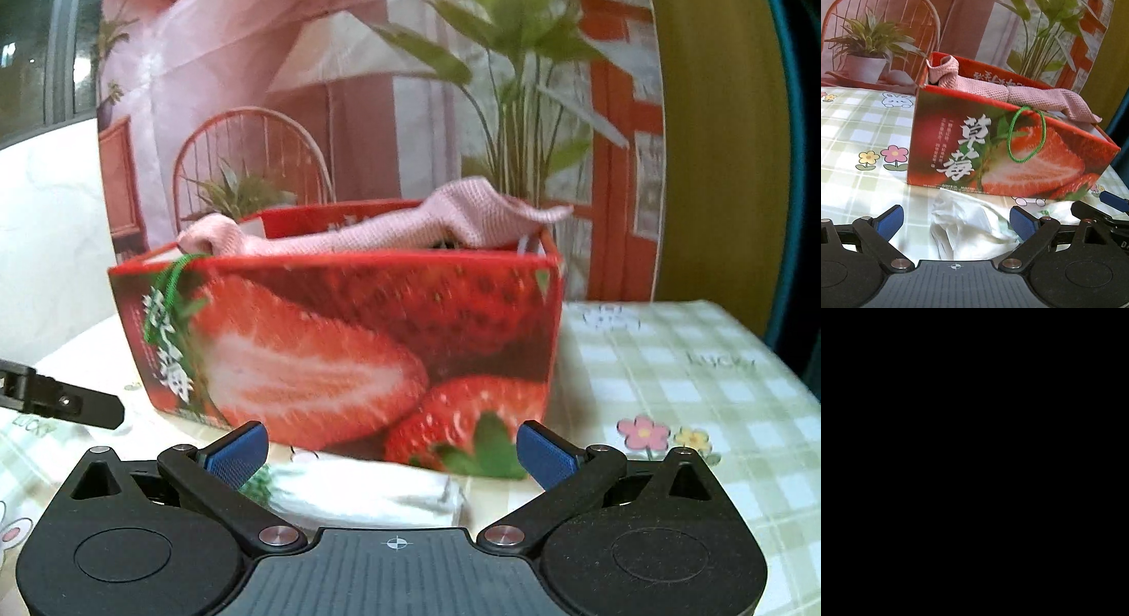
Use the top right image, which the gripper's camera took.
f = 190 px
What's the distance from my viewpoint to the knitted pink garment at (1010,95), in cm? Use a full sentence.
From the viewpoint of this photo, the knitted pink garment at (1010,95) is 28.7 cm away.
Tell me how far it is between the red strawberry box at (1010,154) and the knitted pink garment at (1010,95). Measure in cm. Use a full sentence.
The knitted pink garment at (1010,95) lies at a distance from the red strawberry box at (1010,154) of about 12.8 cm.
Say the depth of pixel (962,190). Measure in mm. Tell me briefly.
The camera sees pixel (962,190) at a depth of 231 mm.
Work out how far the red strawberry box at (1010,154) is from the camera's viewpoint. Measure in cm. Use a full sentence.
Seen from the camera, the red strawberry box at (1010,154) lies at a depth of 20.0 cm.
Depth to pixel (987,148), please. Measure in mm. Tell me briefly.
Pixel (987,148) lies at roughly 192 mm from the camera.
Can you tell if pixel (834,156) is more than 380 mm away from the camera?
No
